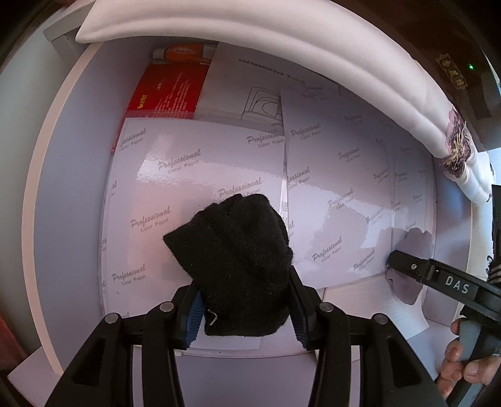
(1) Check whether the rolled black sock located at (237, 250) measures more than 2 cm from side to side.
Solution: yes
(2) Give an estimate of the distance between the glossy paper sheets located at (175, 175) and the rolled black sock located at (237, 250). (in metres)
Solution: 0.094 m
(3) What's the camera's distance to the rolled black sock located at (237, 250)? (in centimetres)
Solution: 10.3 cm
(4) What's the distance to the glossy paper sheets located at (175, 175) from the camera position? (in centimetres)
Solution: 15.6 cm
